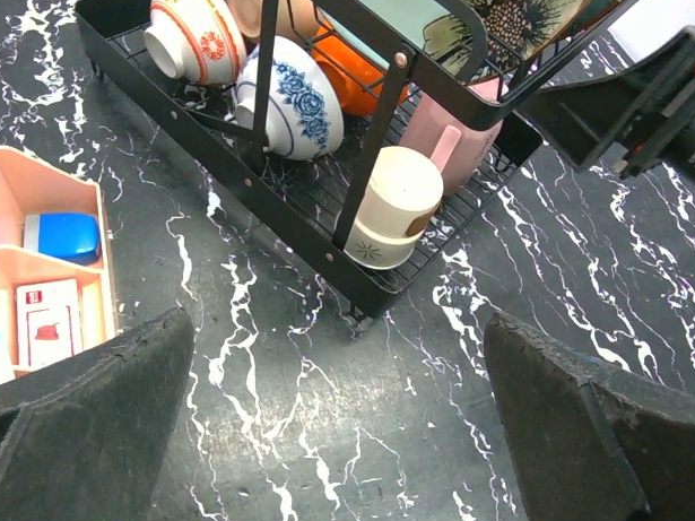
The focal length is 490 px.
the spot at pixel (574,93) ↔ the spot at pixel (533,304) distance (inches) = 9
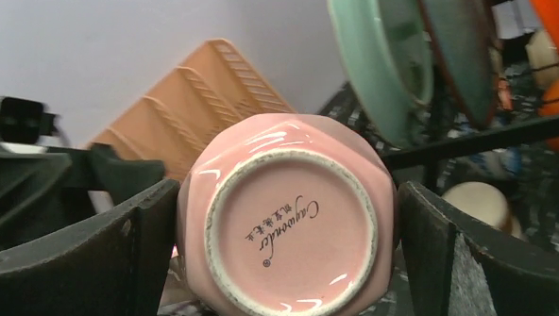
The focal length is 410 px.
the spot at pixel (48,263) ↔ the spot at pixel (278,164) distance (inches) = 2
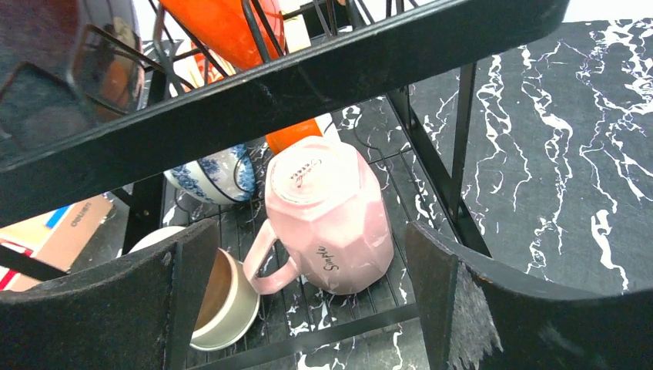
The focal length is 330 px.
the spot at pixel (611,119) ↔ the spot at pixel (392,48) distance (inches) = 14
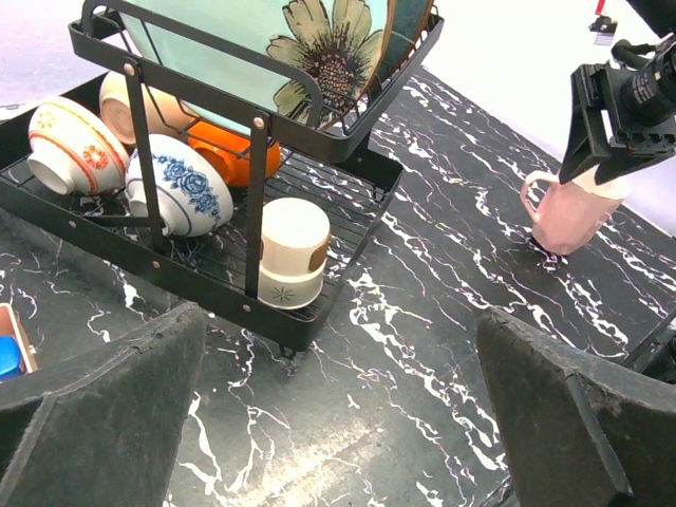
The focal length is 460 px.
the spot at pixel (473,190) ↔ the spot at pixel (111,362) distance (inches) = 26
